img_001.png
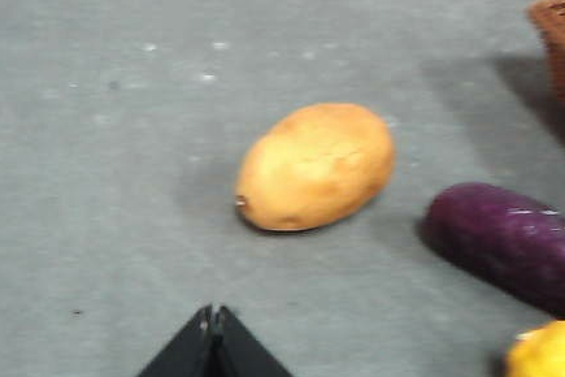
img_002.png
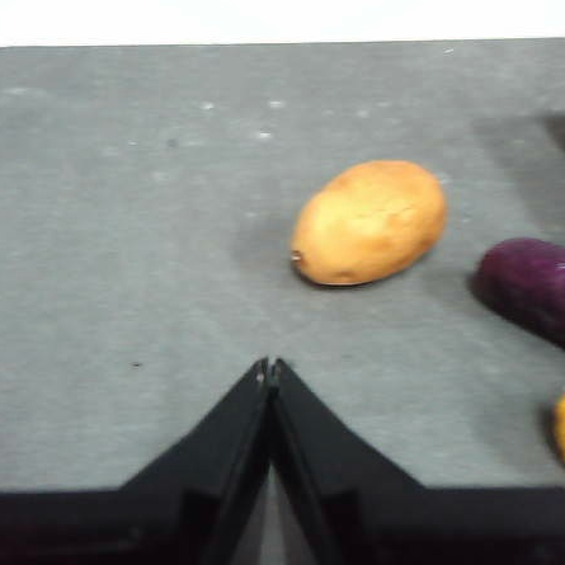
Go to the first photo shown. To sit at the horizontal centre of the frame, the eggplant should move left.
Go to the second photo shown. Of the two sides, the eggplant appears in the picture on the right.
